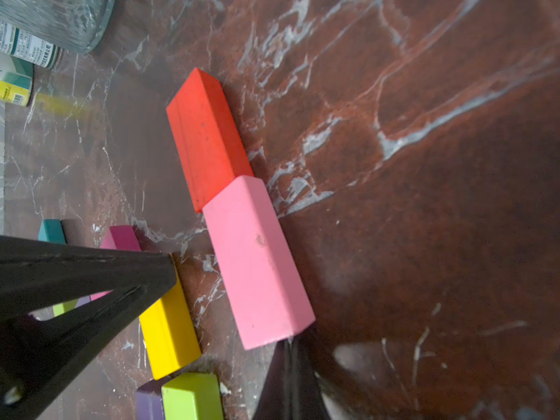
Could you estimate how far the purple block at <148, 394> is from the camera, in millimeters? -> Approximately 134 mm
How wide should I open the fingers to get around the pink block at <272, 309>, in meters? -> Approximately 0.031 m
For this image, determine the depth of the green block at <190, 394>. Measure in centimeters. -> Approximately 11.3 cm
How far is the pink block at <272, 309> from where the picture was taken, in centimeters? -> Approximately 8.6 cm
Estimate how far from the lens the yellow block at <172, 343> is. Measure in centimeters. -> Approximately 12.3 cm
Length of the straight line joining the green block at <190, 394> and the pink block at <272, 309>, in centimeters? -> Approximately 6.9 cm
